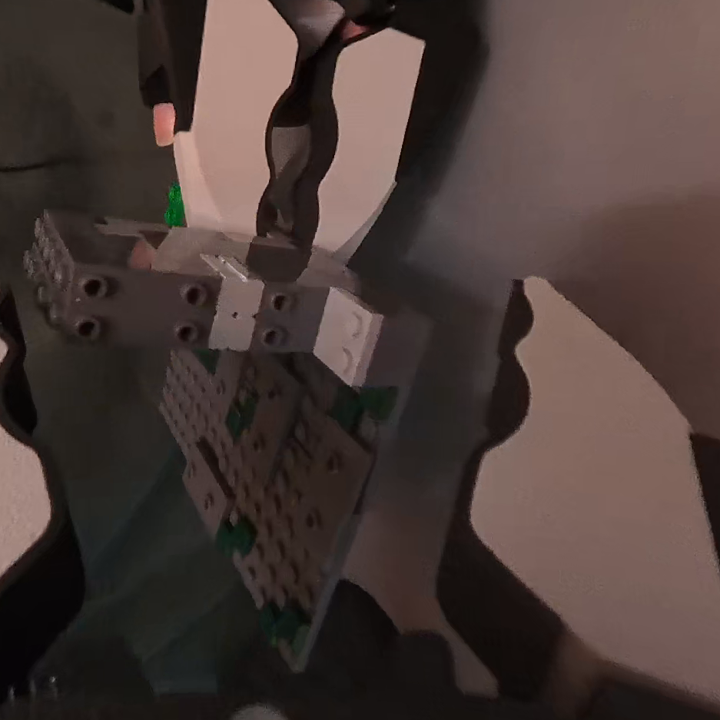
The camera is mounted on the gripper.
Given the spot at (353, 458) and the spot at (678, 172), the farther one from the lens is the spot at (678, 172).
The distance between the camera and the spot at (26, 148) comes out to 0.27 m.
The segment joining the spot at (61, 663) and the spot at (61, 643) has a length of 0.01 m.
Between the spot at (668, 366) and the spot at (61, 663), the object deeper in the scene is the spot at (61, 663).
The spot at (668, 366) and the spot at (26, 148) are 0.28 m apart.
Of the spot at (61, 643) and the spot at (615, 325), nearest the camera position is the spot at (615, 325).
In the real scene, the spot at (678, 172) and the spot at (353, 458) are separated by 0.11 m, point to point.
